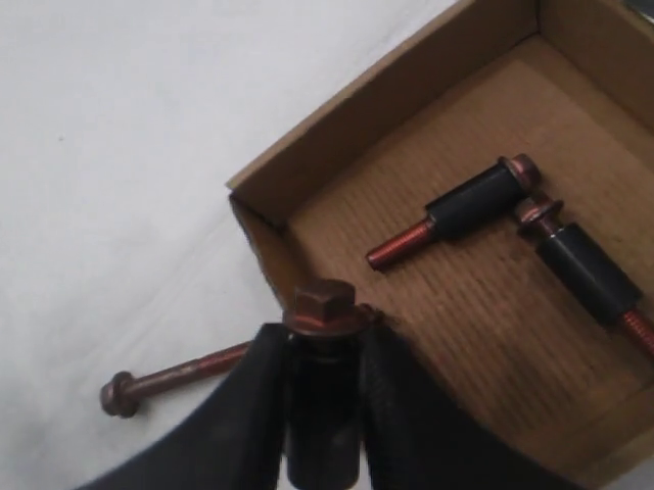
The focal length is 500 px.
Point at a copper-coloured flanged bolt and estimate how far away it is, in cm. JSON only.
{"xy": [587, 271], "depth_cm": 17.6}
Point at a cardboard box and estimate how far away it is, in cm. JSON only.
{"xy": [548, 79], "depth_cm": 22.1}
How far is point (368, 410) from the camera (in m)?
0.106
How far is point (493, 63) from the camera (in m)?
0.230
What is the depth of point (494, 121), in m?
0.222
